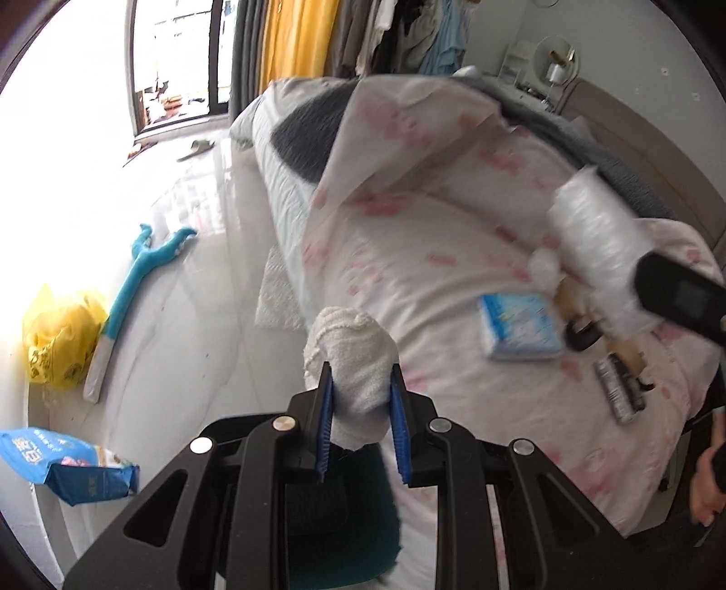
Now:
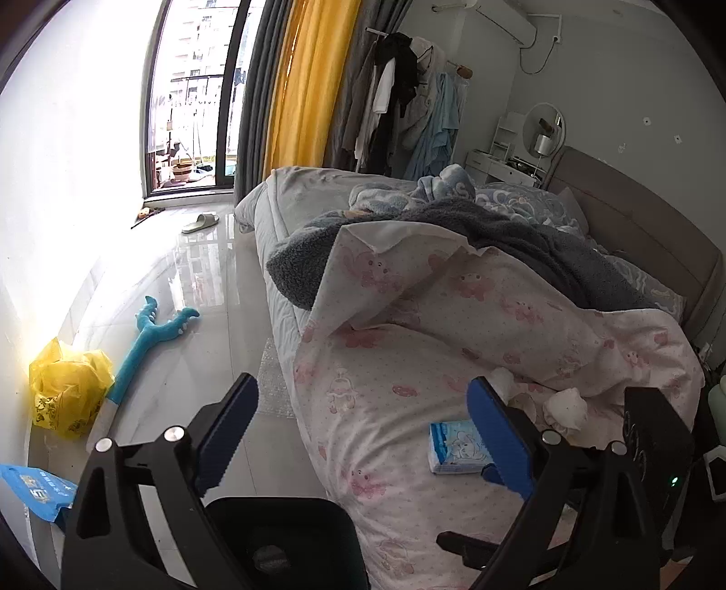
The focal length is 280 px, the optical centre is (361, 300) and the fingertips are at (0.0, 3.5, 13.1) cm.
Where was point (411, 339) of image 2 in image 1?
[440, 210]
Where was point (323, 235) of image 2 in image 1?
[338, 90]
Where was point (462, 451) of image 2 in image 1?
[522, 329]
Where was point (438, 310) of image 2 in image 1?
[469, 179]
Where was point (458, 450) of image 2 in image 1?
[518, 327]
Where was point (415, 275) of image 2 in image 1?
[445, 134]
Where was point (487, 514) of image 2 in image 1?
[554, 416]
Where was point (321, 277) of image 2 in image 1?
[337, 131]
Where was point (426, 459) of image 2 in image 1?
[478, 341]
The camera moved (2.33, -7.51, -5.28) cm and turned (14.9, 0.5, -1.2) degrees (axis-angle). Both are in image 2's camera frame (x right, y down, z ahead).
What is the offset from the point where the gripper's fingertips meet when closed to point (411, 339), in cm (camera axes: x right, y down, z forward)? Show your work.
Same point in image 1: (440, 210)
Lens distortion: too large to triangulate
Depth by eye ~ 38.3 cm
Right of the camera ~ 7.1 cm
Down from the camera ~ 5.3 cm
Offset = (right, down, depth) - fingertips = (7.1, 5.3, 38.3) - (0.0, 3.5, 13.1) = (7.1, 1.8, 25.2) cm
Would the fingertips close on that exact spot? no
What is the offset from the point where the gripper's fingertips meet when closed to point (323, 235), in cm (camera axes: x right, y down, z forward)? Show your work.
Same point in image 1: (338, 90)
Lens distortion: too large to triangulate
Depth by eye ~ 33.8 cm
Right of the camera ~ -4.6 cm
Down from the camera ~ -8.1 cm
Offset = (right, down, depth) - fingertips = (-4.6, -8.1, 33.8) - (0.0, 3.5, 13.1) = (-4.6, -11.6, 20.7) cm
Would the fingertips close on that exact spot? no
